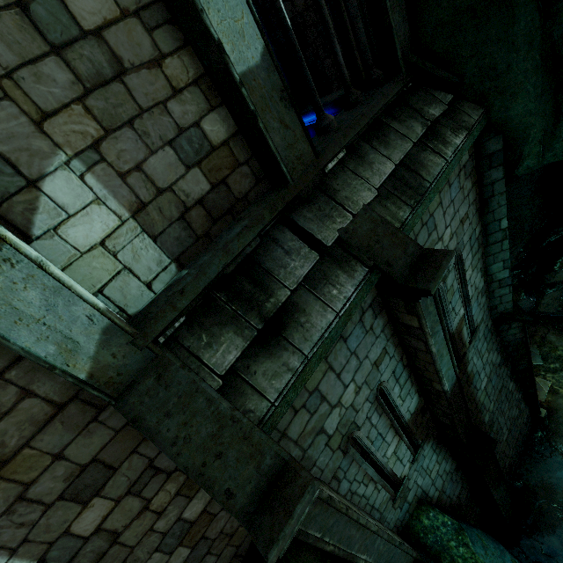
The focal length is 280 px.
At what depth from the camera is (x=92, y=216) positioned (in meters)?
2.73

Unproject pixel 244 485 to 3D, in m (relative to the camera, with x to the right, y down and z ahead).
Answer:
(-0.35, 1.93, 2.66)

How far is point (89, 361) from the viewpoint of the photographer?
2.54m

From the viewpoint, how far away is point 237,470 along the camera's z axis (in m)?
2.69

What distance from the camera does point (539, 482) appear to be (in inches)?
440

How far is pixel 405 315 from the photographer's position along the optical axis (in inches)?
169

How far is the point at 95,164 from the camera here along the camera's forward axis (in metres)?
2.67

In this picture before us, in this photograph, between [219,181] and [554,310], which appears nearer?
[219,181]

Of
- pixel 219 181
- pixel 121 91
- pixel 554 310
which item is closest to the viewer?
pixel 121 91

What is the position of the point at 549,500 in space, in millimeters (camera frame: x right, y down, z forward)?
(10185, 8345, 10703)

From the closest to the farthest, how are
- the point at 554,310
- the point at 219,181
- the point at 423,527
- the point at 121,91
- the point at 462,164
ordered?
the point at 121,91 < the point at 219,181 < the point at 462,164 < the point at 423,527 < the point at 554,310

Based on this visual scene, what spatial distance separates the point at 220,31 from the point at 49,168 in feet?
6.82

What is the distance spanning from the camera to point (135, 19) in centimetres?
268

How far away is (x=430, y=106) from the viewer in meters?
4.89

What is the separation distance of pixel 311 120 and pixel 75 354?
674 centimetres

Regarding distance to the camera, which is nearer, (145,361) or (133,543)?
(145,361)

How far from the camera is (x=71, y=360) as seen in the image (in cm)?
245

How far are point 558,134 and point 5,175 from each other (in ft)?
27.5

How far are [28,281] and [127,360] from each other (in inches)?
41.5

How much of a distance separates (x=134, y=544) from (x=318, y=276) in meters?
4.11

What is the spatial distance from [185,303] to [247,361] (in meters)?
0.92

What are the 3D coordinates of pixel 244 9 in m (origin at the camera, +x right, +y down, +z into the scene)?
(-0.38, -2.79, 2.89)

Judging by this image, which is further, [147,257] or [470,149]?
[470,149]
